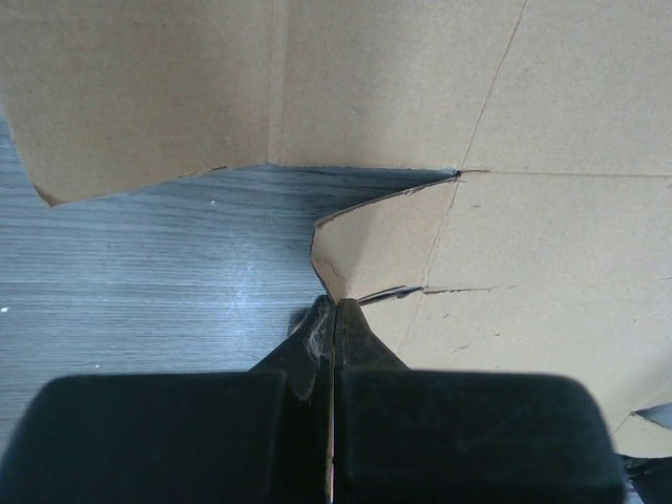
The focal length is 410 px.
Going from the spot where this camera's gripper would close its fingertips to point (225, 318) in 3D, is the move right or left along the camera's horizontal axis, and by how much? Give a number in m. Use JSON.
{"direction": "left", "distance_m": 0.044}

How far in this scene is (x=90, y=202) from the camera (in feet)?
0.401

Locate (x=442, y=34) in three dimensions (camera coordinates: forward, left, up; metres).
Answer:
(0.106, -0.028, 0.057)

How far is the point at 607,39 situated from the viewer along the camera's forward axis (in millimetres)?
116

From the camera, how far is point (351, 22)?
10.0 cm

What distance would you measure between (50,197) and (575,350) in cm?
27.9

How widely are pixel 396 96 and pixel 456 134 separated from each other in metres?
0.025

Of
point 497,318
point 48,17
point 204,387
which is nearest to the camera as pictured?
point 204,387

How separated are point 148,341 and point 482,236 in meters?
0.144

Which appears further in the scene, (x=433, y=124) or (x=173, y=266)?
(x=173, y=266)

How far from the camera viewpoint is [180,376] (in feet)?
0.114

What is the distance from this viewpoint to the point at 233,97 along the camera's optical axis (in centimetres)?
10.8

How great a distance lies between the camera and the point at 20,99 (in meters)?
0.097

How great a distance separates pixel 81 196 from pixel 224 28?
63mm

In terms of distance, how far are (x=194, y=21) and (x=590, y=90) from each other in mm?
116

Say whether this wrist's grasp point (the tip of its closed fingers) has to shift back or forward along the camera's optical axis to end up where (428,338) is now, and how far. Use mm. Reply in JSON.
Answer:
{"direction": "forward", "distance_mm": 61}

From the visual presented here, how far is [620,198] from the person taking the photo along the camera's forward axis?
6.42 inches

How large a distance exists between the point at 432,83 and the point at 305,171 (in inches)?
1.77

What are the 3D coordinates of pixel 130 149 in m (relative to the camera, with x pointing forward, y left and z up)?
(0.111, 0.056, 0.028)

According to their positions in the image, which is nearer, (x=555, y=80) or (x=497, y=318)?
(x=555, y=80)

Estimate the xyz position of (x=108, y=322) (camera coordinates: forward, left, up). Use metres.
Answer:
(0.159, 0.089, -0.027)

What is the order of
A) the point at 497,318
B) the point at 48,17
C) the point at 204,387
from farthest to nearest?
the point at 497,318
the point at 48,17
the point at 204,387

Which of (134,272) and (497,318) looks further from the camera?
(497,318)

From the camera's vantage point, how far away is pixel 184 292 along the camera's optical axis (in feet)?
0.508

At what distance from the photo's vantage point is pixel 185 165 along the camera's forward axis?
11.8 centimetres

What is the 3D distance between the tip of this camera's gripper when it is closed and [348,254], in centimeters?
1.9

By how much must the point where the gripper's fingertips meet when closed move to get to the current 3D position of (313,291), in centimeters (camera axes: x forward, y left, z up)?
(1.9, 0.7, 0.2)
